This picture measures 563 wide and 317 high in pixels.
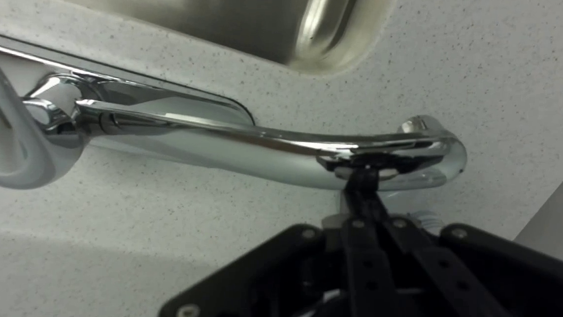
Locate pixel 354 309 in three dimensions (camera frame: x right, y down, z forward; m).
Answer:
(0.016, 0.033, 0.078)

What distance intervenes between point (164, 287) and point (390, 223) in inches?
9.82

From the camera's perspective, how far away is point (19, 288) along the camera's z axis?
27.4 centimetres

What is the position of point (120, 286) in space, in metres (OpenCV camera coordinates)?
(-0.134, 0.106, 0.303)

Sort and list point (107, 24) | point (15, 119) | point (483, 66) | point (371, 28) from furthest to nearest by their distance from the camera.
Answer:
point (483, 66) → point (371, 28) → point (107, 24) → point (15, 119)

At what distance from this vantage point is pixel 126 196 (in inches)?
12.03

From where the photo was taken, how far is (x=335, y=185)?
160 mm

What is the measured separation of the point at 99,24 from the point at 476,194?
351 mm

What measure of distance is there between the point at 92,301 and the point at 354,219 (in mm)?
249

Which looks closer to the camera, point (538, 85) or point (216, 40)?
point (216, 40)

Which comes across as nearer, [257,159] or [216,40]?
[257,159]

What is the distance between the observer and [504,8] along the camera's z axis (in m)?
0.263

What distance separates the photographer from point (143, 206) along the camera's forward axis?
12.28 inches

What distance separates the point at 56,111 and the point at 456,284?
20.5 cm

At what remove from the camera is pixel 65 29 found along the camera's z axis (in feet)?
0.780

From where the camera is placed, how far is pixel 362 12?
261mm

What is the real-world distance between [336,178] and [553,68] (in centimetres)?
25.3

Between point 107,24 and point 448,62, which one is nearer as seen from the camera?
point 107,24

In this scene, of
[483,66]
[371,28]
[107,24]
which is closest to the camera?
[107,24]

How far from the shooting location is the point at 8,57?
0.235 m

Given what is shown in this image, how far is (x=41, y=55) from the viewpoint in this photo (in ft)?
0.783

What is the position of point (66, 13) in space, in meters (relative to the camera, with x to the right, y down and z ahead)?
(-0.136, -0.092, 0.233)

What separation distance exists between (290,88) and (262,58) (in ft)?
0.097
